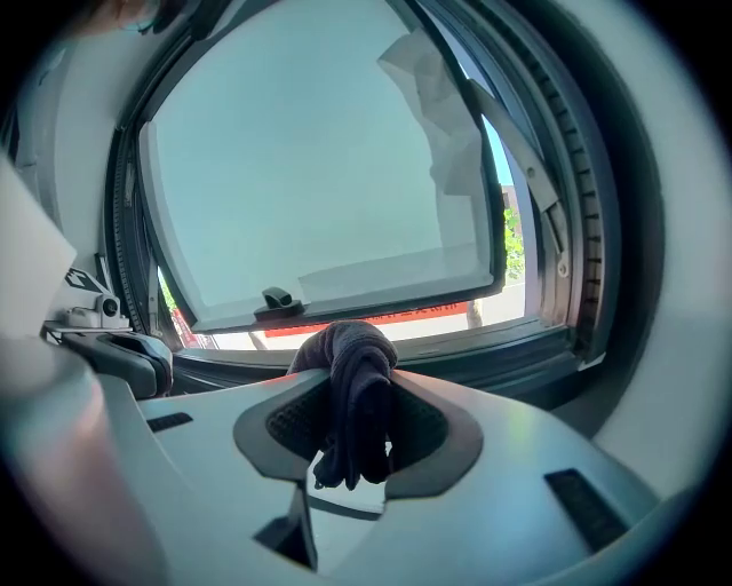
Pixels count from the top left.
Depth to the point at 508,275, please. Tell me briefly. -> Close to 21.2 centimeters.
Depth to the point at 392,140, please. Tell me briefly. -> Close to 20.4 centimeters.
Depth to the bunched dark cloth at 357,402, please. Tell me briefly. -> Close to 7.4 centimeters.
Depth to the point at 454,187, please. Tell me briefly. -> Close to 16.3 centimeters.
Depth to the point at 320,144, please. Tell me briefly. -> Close to 22.2 centimeters.
